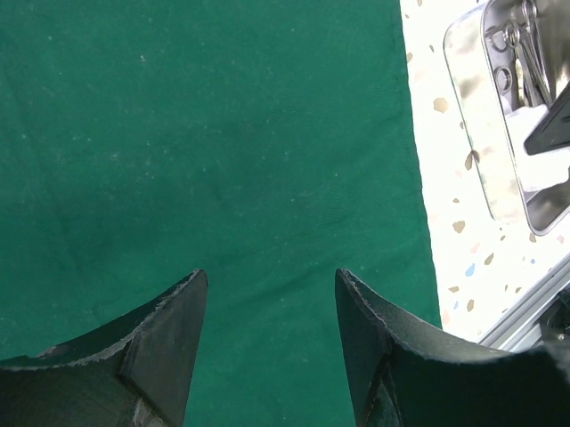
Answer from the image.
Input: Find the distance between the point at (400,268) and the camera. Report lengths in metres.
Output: 0.333 metres
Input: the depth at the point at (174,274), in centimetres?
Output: 24.3 centimetres
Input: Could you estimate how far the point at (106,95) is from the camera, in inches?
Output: 8.3 inches
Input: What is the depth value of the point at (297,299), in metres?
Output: 0.289 metres
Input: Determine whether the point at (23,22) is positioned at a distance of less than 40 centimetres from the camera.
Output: Yes
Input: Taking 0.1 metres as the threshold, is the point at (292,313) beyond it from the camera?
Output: Yes
